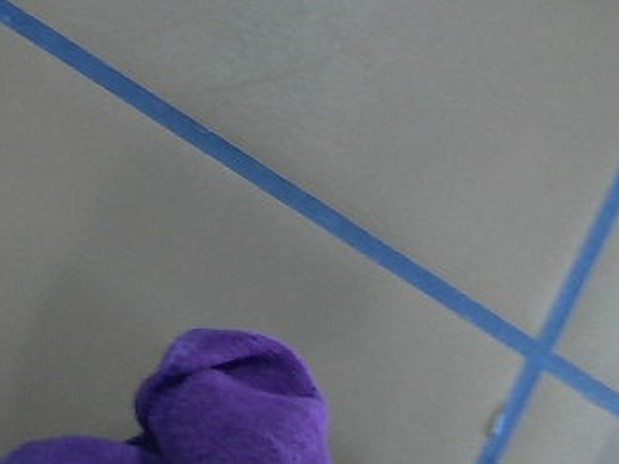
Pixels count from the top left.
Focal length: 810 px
Of the spot at pixel (589, 83) and the spot at pixel (164, 185), the camera is closer to the spot at pixel (164, 185).
The picture puts the spot at pixel (20, 396) at a depth of 31.9 cm.
The distance between the camera and the spot at pixel (48, 6) comes out to 35.4 cm.
From the lens, the spot at pixel (312, 106) is about 38.5 cm away.
The actual distance between the spot at pixel (48, 6) and the spot at pixel (20, 396) is close to 17.0 cm.
